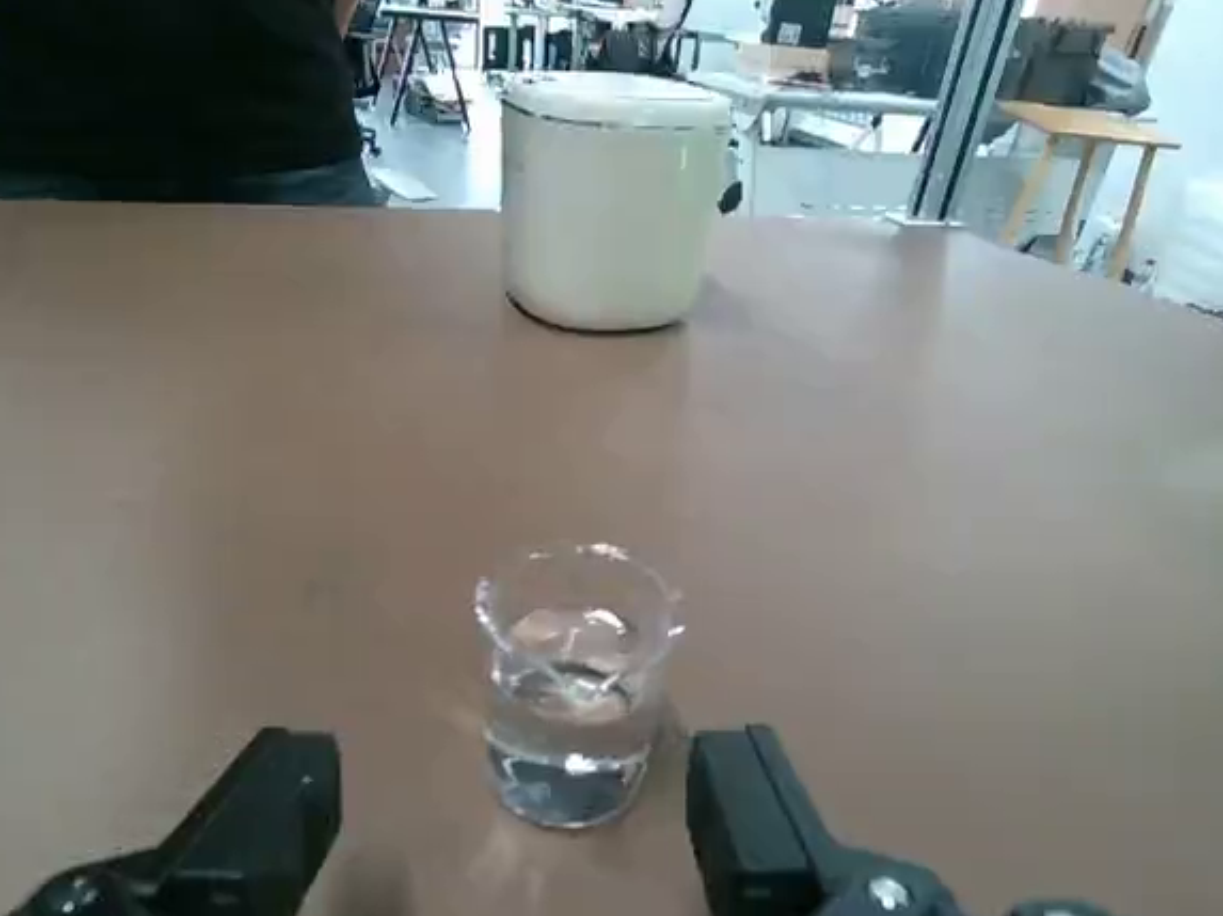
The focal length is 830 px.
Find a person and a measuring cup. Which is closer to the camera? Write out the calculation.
Person: at (116, 69), depth ~ 65.2 cm
Measuring cup: at (577, 720), depth ~ 19.6 cm
Comparison: 19.6 < 65.2
Closer to the camera: measuring cup
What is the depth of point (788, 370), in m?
0.492
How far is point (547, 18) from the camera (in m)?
5.831
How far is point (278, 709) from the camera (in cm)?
23.7
